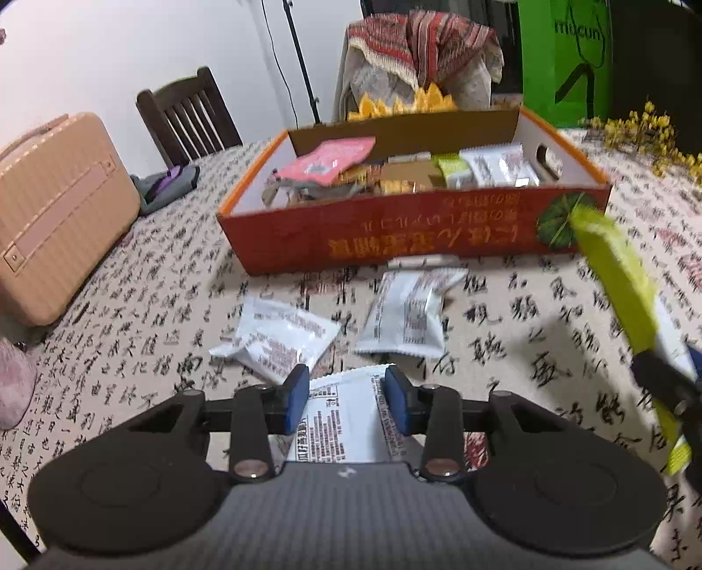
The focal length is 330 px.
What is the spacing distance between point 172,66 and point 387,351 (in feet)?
3.654

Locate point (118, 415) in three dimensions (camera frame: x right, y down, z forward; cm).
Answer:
(-19.5, 10.5, 21.4)

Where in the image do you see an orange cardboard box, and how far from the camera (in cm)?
[395,237], 25.1 cm

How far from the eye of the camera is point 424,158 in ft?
1.355

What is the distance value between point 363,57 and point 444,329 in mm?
1098

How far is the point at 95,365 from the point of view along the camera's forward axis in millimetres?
262

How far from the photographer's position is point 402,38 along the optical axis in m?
0.862

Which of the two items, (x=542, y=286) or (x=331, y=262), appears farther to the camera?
(x=331, y=262)

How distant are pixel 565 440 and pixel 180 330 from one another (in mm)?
295

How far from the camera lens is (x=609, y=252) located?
0.425 ft

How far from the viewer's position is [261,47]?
141.4 centimetres

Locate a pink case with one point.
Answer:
(57, 215)

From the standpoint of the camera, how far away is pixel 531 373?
180mm

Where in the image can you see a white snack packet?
(342, 417)

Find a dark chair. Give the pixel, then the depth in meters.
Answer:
(189,114), 0.835 meters

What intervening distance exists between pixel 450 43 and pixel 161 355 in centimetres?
116.7

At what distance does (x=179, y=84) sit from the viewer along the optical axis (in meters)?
0.769

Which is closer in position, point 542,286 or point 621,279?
point 621,279

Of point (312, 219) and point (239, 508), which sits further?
point (312, 219)

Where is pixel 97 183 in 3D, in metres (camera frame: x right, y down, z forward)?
(-0.400, -0.173, 0.388)

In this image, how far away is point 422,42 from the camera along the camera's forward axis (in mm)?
821
